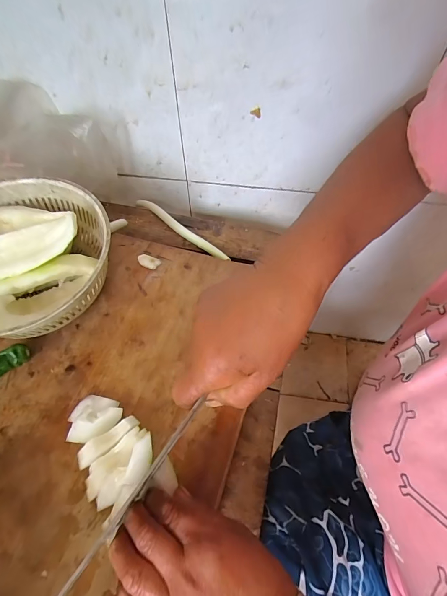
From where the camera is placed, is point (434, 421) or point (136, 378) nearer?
point (434, 421)

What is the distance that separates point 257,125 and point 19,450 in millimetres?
466

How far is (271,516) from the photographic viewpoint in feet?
1.03

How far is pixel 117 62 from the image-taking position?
384 millimetres

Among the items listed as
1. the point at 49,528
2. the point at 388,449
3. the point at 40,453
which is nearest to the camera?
the point at 388,449

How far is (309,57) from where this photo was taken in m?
0.35

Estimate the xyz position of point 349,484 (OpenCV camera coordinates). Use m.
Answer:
(0.125, 0.186, 0.317)

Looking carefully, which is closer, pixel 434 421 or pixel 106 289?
pixel 434 421

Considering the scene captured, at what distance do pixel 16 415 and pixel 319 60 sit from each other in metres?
0.50

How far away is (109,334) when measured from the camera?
380mm

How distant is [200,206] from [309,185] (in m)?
0.18

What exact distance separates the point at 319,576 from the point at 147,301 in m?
0.33

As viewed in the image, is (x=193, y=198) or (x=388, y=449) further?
(x=193, y=198)

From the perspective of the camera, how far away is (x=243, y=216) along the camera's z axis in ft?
1.84

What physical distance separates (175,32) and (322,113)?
0.647 ft

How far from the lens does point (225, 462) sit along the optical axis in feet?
1.02

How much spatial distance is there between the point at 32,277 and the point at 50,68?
0.27m

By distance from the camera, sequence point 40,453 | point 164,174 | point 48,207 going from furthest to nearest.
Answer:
point 164,174
point 48,207
point 40,453

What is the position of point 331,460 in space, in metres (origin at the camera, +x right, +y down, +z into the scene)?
(0.113, 0.169, 0.332)

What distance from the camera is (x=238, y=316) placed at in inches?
8.47

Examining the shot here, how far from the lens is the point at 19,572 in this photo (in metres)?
0.26

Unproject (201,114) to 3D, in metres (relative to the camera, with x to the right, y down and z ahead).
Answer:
(-0.030, -0.243, 0.423)

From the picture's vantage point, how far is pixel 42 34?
1.203ft
